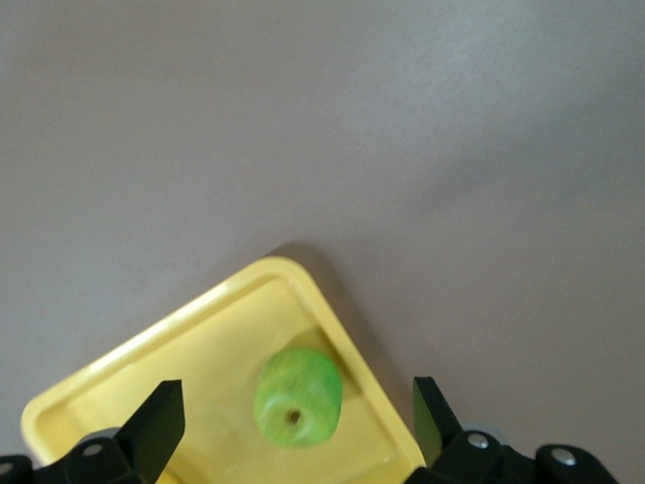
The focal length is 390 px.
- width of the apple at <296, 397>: 0.073m
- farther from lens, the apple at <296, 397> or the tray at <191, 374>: the tray
